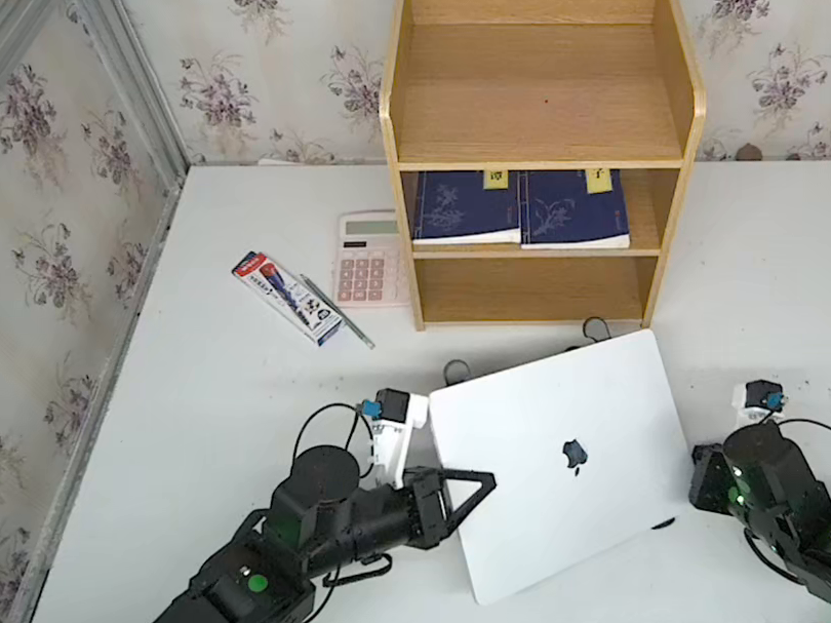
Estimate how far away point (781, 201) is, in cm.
119.7
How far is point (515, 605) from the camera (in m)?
0.804
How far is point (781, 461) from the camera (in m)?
0.663
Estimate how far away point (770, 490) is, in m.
0.675
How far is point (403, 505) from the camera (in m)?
0.689
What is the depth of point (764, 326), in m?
1.030
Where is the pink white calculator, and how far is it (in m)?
(369, 260), 1.081 m
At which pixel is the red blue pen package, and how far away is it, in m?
(303, 310), 1.030 m
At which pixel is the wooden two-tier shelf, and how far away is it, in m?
(541, 134), 0.802 m
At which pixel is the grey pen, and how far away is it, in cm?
(308, 282), 107.5 cm
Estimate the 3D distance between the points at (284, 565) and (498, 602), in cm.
22.2
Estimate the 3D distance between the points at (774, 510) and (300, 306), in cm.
65.5
